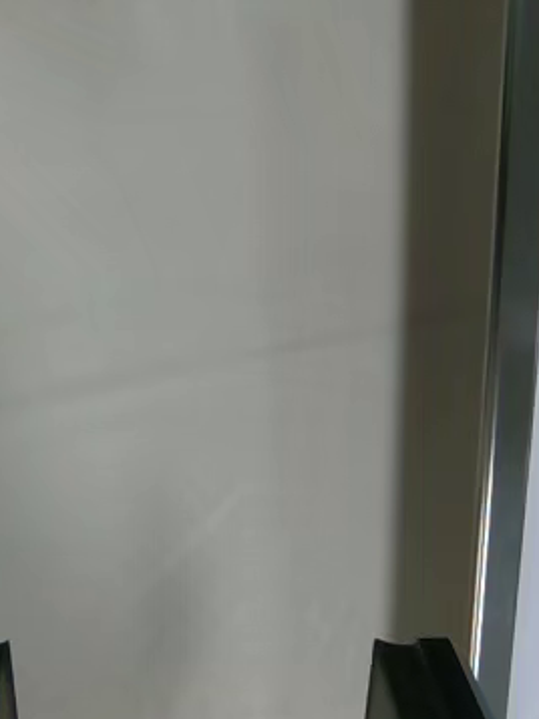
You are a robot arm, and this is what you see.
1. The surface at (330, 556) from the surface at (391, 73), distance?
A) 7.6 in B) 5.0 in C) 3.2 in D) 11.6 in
B
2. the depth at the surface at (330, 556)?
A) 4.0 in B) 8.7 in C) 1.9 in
B
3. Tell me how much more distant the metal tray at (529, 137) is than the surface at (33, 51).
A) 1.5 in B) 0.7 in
A
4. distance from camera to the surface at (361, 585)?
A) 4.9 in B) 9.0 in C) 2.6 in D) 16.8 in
B
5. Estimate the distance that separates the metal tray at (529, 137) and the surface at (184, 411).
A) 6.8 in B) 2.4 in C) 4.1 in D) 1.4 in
C
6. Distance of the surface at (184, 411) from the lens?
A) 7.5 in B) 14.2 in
A
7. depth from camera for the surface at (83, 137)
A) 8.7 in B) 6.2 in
B
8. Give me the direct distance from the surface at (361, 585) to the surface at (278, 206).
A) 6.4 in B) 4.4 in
B
